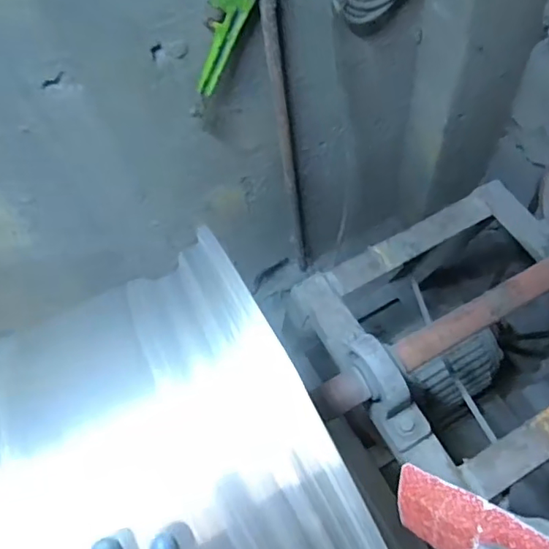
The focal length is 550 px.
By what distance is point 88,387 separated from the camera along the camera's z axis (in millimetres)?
462

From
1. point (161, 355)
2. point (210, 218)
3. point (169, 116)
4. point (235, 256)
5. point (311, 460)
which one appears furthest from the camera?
point (235, 256)

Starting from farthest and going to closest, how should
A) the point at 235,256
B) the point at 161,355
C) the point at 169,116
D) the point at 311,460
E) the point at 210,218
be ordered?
the point at 235,256 > the point at 210,218 > the point at 169,116 > the point at 161,355 > the point at 311,460

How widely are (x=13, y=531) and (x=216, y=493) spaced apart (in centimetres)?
13.8

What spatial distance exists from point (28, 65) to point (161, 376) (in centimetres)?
46.7

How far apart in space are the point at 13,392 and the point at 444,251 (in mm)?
890

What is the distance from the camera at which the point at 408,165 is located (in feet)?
3.87

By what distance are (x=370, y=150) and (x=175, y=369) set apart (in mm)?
809

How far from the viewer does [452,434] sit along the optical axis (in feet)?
3.84

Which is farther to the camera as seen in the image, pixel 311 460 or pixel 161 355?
pixel 161 355

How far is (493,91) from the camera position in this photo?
964 mm

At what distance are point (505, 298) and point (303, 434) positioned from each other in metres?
0.37

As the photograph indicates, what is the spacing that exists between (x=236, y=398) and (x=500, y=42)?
2.513ft

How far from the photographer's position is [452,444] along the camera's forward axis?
1172 millimetres

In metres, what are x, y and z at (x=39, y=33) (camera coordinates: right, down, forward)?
(-0.274, -0.285, 0.676)

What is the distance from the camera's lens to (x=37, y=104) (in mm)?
743

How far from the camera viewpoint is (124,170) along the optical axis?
0.89m

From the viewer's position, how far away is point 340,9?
2.494 feet

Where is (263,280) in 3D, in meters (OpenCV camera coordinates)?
(-0.023, 0.014, 1.361)

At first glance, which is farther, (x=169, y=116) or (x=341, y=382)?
(x=169, y=116)

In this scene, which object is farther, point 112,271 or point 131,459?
point 112,271

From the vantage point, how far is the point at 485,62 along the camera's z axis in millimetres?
892

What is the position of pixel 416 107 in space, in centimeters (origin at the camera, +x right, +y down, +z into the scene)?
(27.6, -32.4, 103.2)
